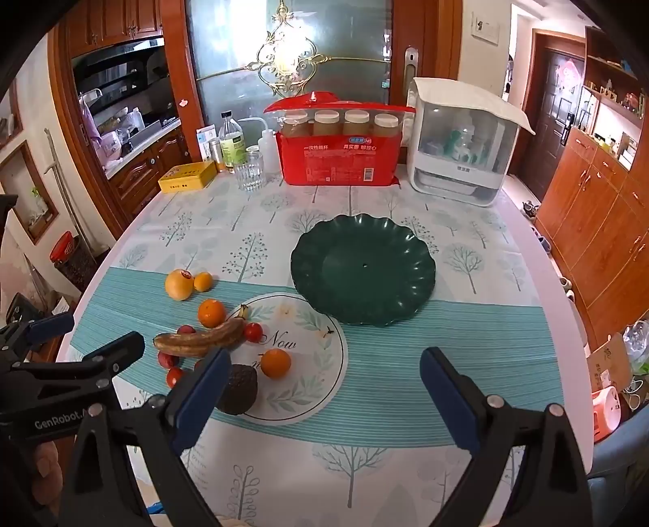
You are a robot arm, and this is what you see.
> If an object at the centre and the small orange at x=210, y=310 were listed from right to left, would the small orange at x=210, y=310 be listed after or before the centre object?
after
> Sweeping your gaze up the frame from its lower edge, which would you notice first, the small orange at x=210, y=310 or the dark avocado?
the dark avocado
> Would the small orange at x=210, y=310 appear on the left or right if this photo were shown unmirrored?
left
